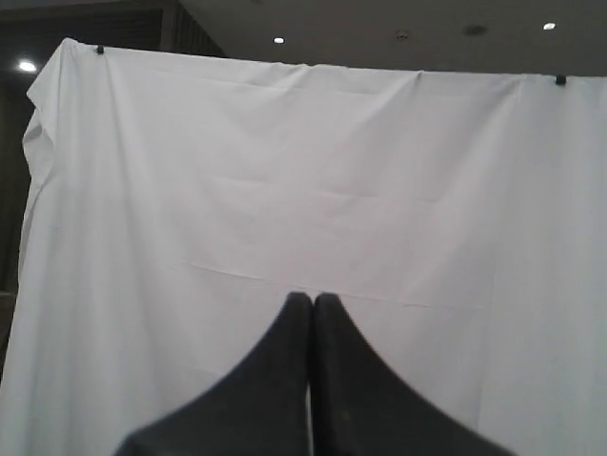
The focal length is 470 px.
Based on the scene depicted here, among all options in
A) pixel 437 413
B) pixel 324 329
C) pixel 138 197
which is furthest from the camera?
pixel 138 197

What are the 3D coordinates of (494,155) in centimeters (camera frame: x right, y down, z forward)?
(45.8, -17.6, 113.2)

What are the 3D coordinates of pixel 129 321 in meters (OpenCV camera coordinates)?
(-0.466, 0.248, 1.273)

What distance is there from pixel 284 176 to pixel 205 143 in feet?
0.817

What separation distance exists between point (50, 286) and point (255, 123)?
29.34 inches

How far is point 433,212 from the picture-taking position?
114.7 centimetres

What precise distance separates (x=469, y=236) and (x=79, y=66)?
1.220m

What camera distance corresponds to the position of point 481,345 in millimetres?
1084

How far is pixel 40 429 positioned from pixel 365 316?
93.0 cm

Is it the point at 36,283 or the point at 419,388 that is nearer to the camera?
the point at 419,388

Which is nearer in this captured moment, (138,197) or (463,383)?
(463,383)

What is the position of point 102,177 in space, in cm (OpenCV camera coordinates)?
(-57.5, -14.4, 134.6)

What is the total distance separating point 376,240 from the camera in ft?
3.827

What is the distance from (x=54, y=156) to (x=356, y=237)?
2.996 ft

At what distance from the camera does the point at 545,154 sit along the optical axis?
1113 millimetres

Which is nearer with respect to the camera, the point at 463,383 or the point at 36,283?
the point at 463,383

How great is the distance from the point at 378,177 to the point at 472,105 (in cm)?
28.7

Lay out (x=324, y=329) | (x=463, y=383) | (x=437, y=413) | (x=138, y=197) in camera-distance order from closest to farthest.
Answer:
(x=437, y=413) < (x=324, y=329) < (x=463, y=383) < (x=138, y=197)

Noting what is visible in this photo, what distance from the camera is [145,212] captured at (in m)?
1.300

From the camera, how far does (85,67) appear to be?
140.7 centimetres

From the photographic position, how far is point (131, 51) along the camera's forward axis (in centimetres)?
138.5

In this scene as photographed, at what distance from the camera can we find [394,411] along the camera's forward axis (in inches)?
2.67

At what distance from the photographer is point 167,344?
4.067 ft
